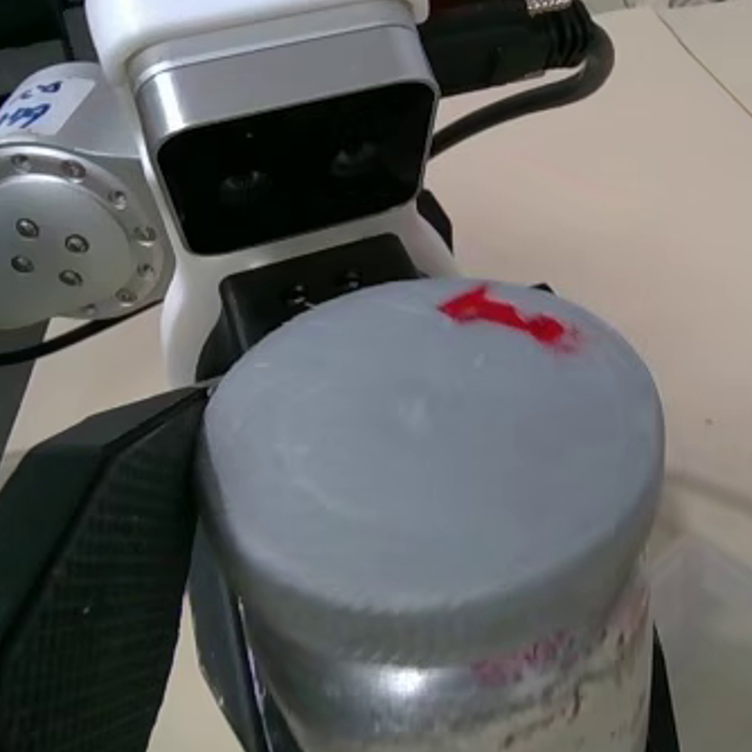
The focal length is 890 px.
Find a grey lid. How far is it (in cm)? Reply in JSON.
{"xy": [433, 458], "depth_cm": 8.4}
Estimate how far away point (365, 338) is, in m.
0.098
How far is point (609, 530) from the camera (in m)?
0.078
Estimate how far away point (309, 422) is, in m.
0.089
